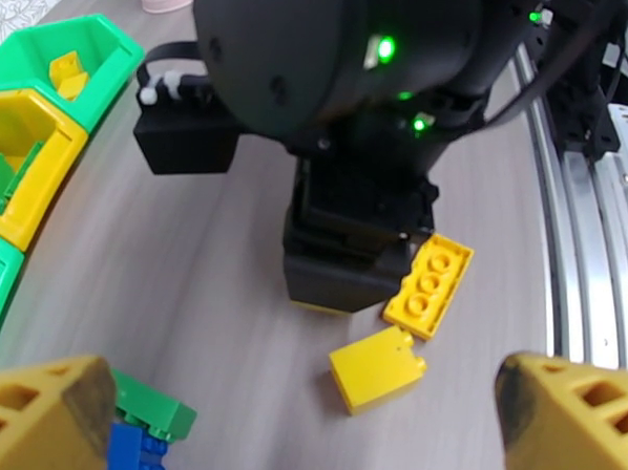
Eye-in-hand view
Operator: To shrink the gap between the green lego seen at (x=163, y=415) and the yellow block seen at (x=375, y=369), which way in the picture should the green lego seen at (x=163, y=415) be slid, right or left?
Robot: right
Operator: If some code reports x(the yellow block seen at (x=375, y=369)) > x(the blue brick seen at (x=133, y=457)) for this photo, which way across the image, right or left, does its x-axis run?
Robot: right
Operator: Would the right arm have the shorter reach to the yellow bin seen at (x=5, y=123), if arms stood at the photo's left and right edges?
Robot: no
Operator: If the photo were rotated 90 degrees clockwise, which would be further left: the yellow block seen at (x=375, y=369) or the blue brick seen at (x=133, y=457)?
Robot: the blue brick
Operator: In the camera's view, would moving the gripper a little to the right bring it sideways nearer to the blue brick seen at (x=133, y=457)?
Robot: no
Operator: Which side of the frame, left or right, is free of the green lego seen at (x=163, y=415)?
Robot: right
